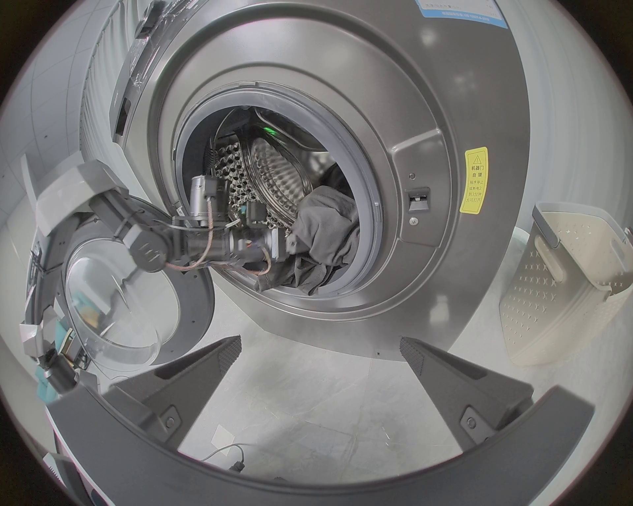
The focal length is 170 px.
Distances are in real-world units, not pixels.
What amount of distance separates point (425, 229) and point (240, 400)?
69.2 centimetres

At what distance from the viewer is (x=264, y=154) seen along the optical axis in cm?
44.6

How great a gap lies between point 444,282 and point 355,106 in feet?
0.658

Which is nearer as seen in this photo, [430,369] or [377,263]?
[430,369]

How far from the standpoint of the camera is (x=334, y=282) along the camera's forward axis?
262 mm

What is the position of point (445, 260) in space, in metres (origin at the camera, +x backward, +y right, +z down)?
(-0.152, 0.135, 0.008)

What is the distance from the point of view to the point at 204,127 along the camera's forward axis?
156 mm

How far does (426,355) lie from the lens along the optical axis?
0.221ft

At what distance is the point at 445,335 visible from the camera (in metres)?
0.241

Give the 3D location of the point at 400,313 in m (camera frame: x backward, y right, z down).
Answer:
(-0.239, 0.129, 0.093)

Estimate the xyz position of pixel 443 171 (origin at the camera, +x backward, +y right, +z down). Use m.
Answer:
(-0.105, 0.097, -0.063)

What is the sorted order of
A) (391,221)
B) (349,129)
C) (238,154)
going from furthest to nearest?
(238,154), (391,221), (349,129)

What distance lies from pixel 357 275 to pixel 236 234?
0.573 feet

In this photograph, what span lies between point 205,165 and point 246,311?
0.448 meters

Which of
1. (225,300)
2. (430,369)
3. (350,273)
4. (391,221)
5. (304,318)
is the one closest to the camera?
(430,369)

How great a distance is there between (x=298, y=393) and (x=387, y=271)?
0.471m

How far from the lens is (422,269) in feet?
0.573

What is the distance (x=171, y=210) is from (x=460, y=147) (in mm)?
440

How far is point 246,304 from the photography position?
1.540 ft

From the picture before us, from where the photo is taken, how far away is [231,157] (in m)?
0.428

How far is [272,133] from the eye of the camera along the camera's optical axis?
1.296ft

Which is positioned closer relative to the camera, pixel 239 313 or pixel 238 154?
pixel 238 154

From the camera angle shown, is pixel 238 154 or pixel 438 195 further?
pixel 238 154
